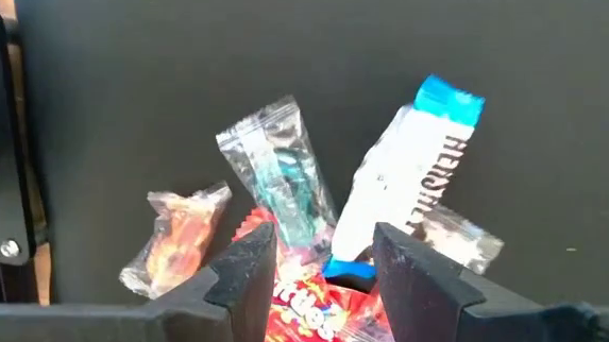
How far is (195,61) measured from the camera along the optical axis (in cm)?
15.3

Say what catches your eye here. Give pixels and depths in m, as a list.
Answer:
- red candy [300,309]: 0.171 m
- blue-and-white bar [411,177]: 0.142 m

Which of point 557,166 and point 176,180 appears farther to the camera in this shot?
point 176,180

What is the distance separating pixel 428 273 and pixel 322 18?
0.364 feet

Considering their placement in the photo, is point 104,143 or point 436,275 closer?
point 436,275

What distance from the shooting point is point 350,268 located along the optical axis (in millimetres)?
153

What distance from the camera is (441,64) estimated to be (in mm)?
140

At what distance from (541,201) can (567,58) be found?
0.057 meters

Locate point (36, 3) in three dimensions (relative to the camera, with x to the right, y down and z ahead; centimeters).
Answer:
(-12.4, -7.7, 15.7)

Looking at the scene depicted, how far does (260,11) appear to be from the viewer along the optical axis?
0.474 ft

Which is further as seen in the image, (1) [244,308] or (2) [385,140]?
(2) [385,140]

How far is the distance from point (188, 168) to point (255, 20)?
75 mm

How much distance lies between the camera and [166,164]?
0.167 metres

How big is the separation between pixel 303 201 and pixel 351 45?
69 mm

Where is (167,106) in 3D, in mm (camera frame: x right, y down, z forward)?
(-64, -30, 160)

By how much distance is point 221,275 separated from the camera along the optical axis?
0.223 ft

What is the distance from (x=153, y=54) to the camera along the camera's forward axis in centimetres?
15.5

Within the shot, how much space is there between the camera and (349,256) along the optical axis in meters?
0.150
